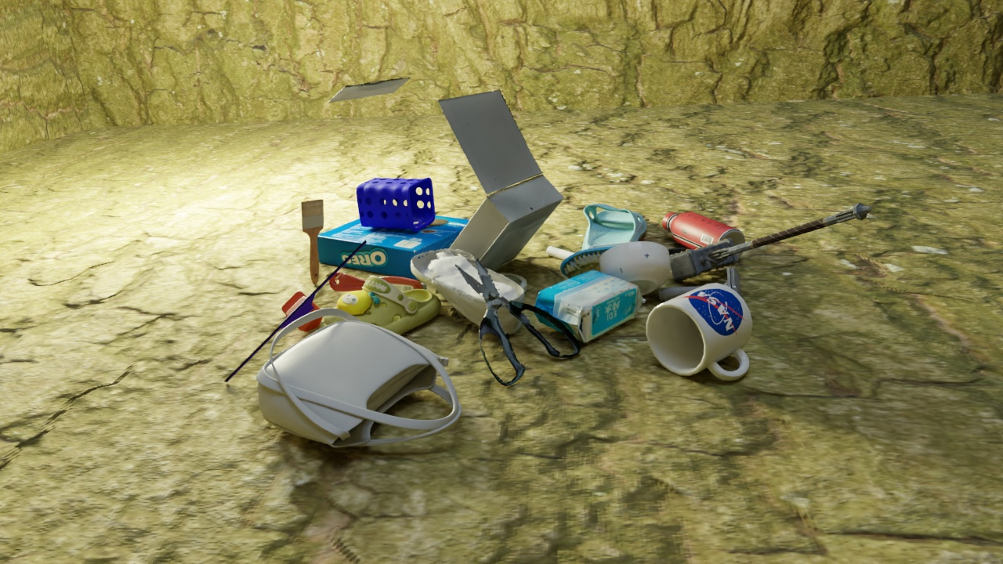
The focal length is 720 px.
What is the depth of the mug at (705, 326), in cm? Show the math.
Opposite edges: (646, 331), (752, 331)
True size across the line of sight ≈ 12.8 cm
Size in pixels = 752 - 646 = 106 px
Distance from the camera = focal length · true size / size in pixels = 720 · 12.8 / 106 = 86.9 cm
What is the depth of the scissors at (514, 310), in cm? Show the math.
Opposite edges: (456, 264), (509, 386)
True size across the line of sight ≈ 17.2 cm
Size in pixels = √((509 - 456)² + (386 - 264)²) = 133 px
Distance from the camera = focal length · true size / size in pixels = 720 · 17.2 / 133 = 93.1 cm
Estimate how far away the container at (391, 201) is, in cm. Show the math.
Opposite edges: (357, 203), (434, 203)
True size across the line of sight ≈ 13.8 cm
Size in pixels = 434 - 357 = 77 px
Distance from the camera = focal length · true size / size in pixels = 720 · 13.8 / 77 = 129.0 cm
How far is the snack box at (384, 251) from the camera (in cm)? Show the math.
Opposite edges: (318, 235), (461, 231)
True size across the line of sight ≈ 26.4 cm
Size in pixels = √((461 - 318)² + (235 - 231)²) = 143 px
Distance from the camera = focal length · true size / size in pixels = 720 · 26.4 / 143 = 132.9 cm
